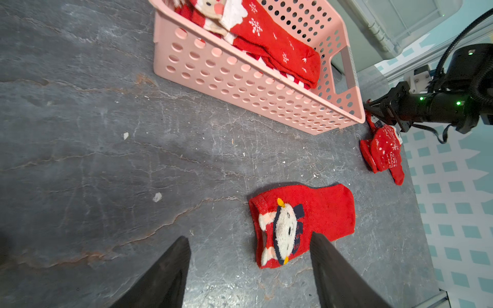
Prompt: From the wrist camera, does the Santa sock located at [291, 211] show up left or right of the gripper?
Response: Right, that's it.

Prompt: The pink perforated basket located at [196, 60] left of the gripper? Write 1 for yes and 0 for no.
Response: 1

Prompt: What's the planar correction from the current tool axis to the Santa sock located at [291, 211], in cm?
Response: The sideways and vertical offset from the gripper's axis to the Santa sock located at [291, 211] is 5 cm right and 8 cm down.

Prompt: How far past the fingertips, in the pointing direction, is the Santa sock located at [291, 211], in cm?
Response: I'd say 10 cm.

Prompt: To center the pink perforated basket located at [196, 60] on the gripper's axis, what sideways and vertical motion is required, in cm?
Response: The gripper should go 5 cm left and 8 cm up.

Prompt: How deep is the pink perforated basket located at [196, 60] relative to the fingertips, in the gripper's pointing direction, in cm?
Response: I'd say 11 cm.

